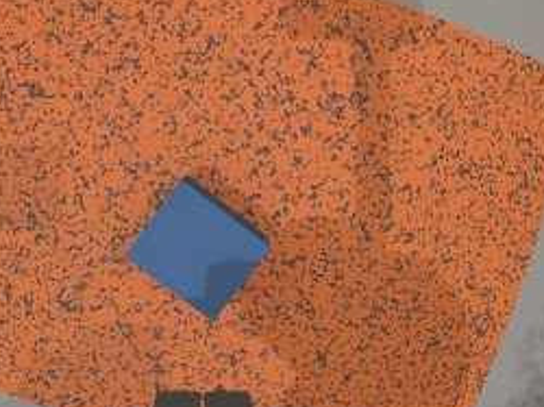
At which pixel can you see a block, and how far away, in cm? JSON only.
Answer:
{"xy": [199, 249], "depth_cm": 23.4}

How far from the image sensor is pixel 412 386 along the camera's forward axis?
0.288m

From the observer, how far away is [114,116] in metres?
0.258

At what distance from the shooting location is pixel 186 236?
0.233m

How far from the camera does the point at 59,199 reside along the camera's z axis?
260mm

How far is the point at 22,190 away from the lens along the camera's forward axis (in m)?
0.258

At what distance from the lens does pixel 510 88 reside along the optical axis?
10.74 inches

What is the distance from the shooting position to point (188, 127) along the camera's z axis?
0.858 ft

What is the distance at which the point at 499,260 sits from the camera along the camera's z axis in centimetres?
28.3
